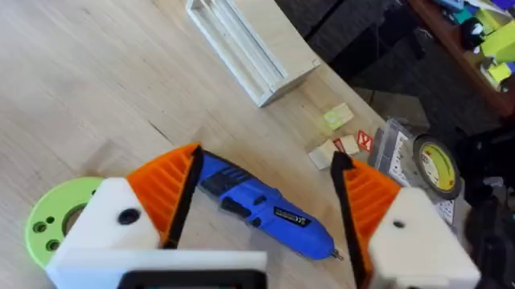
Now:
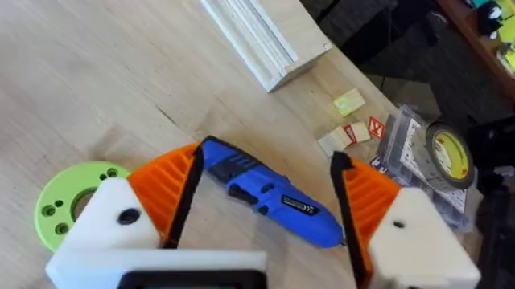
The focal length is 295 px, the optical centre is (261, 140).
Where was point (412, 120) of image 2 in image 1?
[399, 133]
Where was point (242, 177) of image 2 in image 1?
[235, 189]
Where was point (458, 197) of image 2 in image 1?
[446, 208]
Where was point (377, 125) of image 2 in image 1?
[366, 138]
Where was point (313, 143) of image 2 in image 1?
[304, 156]
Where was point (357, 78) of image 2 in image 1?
[346, 93]
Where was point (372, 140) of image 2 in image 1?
[361, 153]
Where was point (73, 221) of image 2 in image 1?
[64, 236]
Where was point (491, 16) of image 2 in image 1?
[473, 32]
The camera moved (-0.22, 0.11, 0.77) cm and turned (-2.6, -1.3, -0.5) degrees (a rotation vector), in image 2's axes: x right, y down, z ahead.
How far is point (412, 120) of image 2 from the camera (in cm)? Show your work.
Same point in image 1: (399, 133)
Lens distortion: small
Without the rotation = (399, 133) rotated by (2.6, 1.3, 0.5) degrees = (408, 121)
Parallax in x = 408 - 412 = -4 px, too small to triangulate
Depth by eye ≈ 49.3 cm
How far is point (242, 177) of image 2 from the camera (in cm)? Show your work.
Same point in image 1: (235, 189)
Lens distortion: small
Without the rotation = (235, 189) rotated by (2.6, 1.3, 0.5) degrees = (242, 175)
Parallax in y = 175 - 177 = -2 px, too small to triangulate
Depth by eye ≈ 32.0 cm
